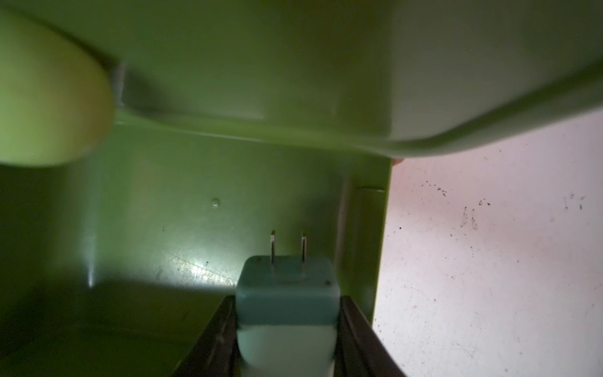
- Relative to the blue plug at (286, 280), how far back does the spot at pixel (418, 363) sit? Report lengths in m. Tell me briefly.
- Something like 0.131 metres.
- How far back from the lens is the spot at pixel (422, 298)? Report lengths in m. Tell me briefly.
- Roughly 0.218 metres.
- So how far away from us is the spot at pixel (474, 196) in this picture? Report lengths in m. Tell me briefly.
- Estimated at 0.232 metres.
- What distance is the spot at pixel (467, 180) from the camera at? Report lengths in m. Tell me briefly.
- Somewhere near 0.233 metres.
